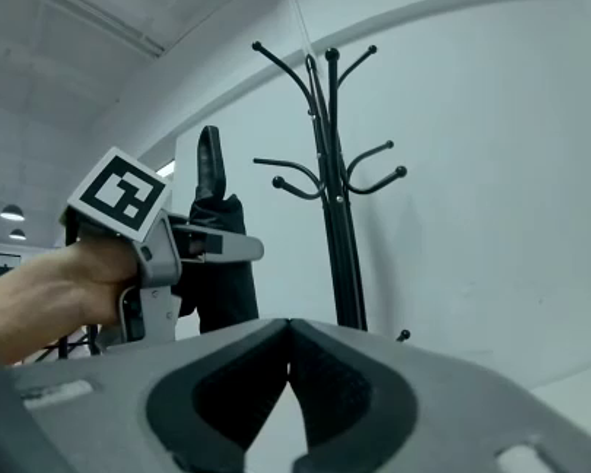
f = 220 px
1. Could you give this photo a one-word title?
Gripping
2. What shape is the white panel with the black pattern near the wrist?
square, tilted
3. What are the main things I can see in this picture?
coat rack, hand, grippers, black fabric item, hanging lamps
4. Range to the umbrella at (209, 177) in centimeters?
About 24.1 centimetres
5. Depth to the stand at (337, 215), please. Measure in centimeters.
About 41.9 centimetres
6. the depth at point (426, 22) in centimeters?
About 60.3 centimetres
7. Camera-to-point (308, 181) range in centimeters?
About 82.8 centimetres
